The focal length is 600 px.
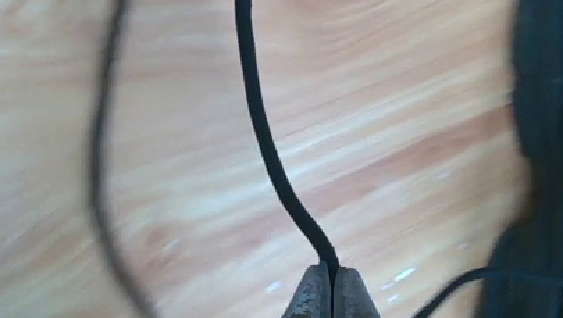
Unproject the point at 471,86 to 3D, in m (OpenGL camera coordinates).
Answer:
(0.098, 0.037, -0.305)

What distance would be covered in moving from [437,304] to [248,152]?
13.2 cm

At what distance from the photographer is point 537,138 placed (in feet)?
0.990

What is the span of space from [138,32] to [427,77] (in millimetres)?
137

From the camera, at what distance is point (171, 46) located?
0.250 m

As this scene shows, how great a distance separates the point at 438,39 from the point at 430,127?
43 mm

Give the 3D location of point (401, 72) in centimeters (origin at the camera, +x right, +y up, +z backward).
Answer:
(5.8, 4.1, -28.9)

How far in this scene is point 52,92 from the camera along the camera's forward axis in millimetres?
236

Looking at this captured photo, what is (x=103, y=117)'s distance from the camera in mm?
243

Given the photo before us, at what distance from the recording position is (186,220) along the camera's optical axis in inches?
10.11

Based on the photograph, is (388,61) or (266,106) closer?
(266,106)

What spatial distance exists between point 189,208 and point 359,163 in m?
0.082

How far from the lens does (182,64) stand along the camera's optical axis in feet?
0.828

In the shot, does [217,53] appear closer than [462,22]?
Yes

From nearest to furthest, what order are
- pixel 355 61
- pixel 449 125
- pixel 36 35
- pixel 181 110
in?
pixel 36 35 → pixel 181 110 → pixel 355 61 → pixel 449 125

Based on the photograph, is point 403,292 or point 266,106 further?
point 403,292

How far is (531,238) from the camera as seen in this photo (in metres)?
0.305

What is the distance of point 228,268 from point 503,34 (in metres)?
0.185

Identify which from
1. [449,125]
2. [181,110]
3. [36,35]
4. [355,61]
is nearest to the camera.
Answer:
[36,35]

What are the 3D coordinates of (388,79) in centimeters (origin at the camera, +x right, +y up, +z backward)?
(5.1, 3.8, -28.7)

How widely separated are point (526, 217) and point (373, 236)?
9.6 centimetres

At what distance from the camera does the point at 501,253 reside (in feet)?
1.049

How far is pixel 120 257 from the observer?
248 mm
